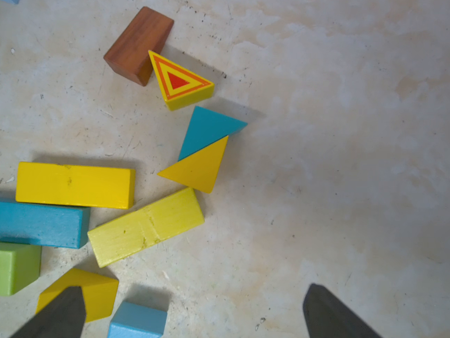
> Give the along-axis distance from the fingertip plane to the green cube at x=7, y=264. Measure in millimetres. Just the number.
54
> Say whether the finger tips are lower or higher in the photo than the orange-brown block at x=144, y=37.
Lower.
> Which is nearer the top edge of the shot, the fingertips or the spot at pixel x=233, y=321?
The fingertips.
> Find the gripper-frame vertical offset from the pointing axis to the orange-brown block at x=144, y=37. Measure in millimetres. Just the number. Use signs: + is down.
-85
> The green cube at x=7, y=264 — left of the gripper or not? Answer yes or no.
Yes.
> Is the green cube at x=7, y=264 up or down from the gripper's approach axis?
down
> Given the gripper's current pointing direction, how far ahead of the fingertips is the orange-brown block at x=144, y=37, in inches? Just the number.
5.8
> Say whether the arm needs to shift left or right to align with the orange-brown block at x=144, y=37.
left
